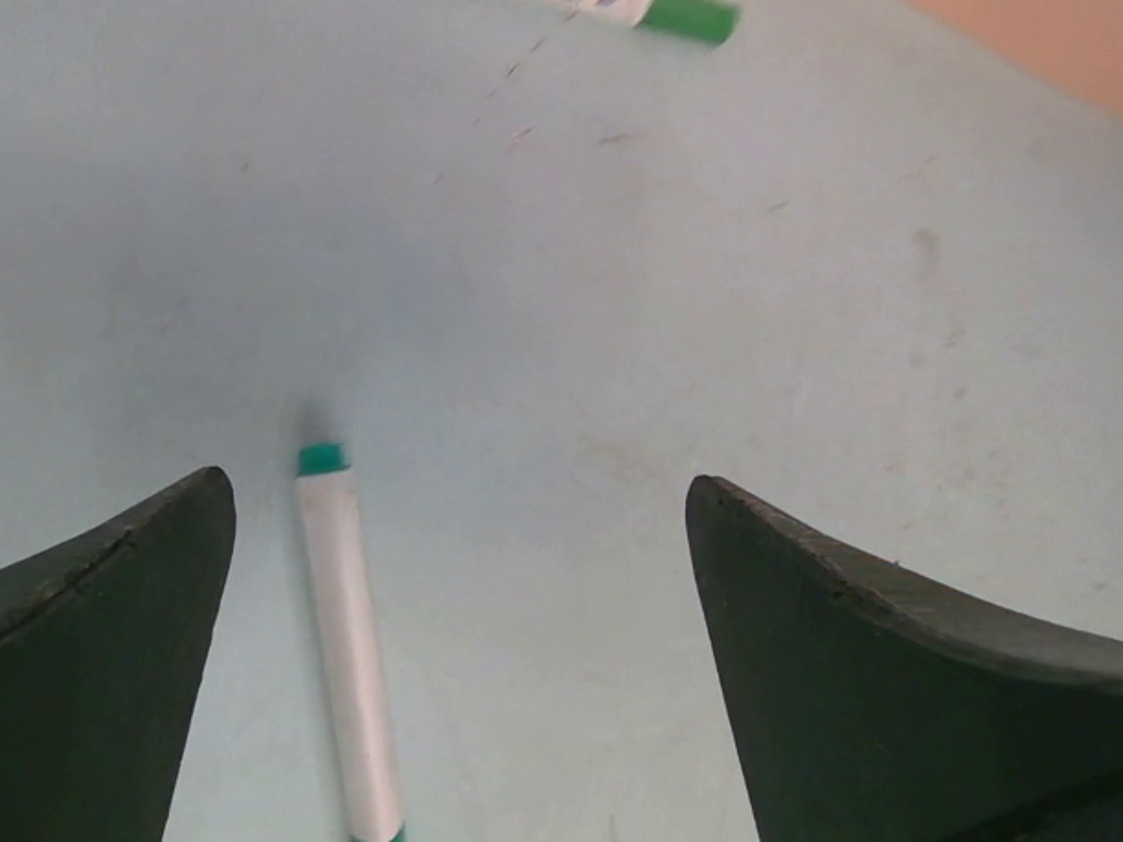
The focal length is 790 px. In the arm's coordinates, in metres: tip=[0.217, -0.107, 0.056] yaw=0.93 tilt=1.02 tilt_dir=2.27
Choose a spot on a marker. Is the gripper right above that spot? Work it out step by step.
Marker: pixel (326, 488)
Spot straight below the gripper: (386, 494)
Offset right in the image ≈ -0.015 m
Offset up in the image ≈ 0.002 m
Image right, in the arm's axes = (cos(yaw), sin(yaw)) = (cos(0.93), sin(0.93)) = (0.598, 0.802)
Image up, in the arm's axes = (-sin(yaw), cos(yaw)) = (-0.802, 0.598)
Move = offset right × image right + offset up × image up = -0.015 × (0.598, 0.802) + 0.002 × (-0.802, 0.598) = (-0.011, -0.011) m
Goal = tip + move = (0.217, -0.107) + (-0.011, -0.011) = (0.206, -0.118) m
Length of the move = √((-0.011)² + (-0.011)²) = 0.016 m
Lined up (within 0.02 m)? 0.016 < 0.02, so yes
